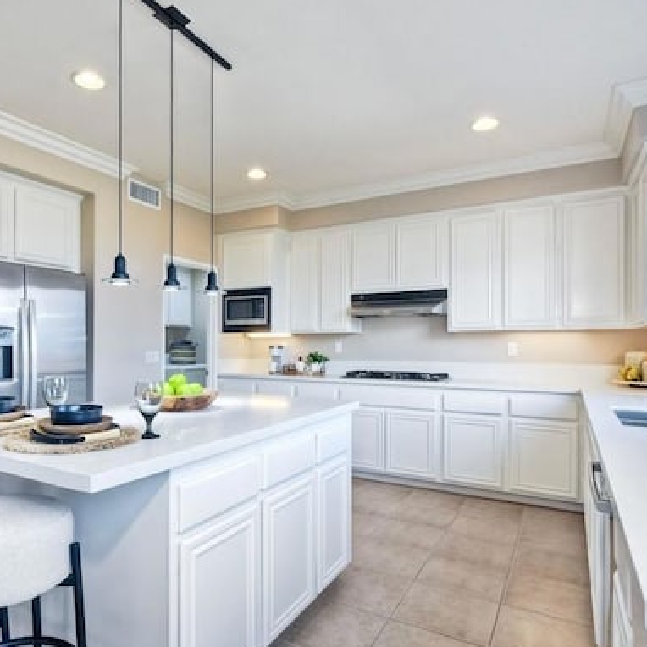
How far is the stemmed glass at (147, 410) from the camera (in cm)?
159.0
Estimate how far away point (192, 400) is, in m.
2.160
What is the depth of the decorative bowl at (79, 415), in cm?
158.1
